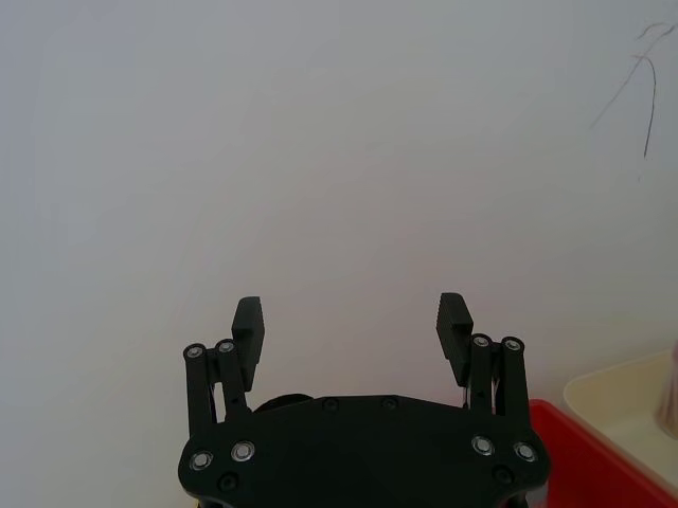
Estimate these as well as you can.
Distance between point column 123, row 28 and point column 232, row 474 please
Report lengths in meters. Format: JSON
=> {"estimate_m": 0.343}
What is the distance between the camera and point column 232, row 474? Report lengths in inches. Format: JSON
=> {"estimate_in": 4.0}
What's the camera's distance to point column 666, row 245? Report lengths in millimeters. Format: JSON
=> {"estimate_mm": 484}
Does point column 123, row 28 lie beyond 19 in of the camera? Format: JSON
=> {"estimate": false}
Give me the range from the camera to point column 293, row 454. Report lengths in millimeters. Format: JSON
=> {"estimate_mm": 103}
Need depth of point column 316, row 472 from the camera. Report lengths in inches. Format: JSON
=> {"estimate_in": 3.9}
